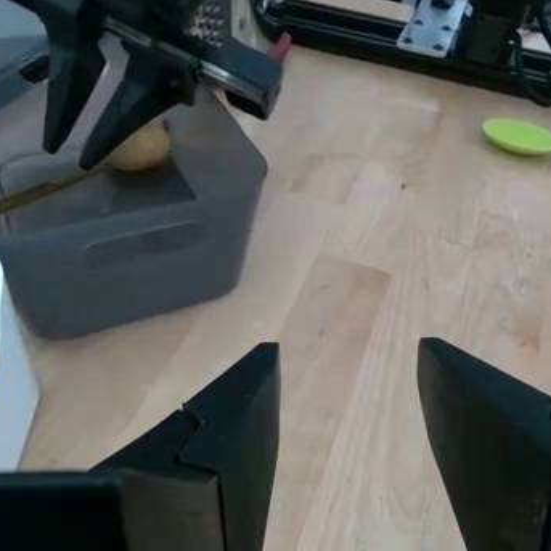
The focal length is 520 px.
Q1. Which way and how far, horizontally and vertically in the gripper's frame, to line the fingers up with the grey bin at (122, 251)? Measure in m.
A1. left: 0.093, then down: 0.022

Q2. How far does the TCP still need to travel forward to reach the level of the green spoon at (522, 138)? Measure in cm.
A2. 34.2

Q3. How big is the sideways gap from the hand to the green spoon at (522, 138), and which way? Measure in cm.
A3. right: 17.5

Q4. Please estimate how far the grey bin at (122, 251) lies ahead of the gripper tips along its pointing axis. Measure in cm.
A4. 13.8

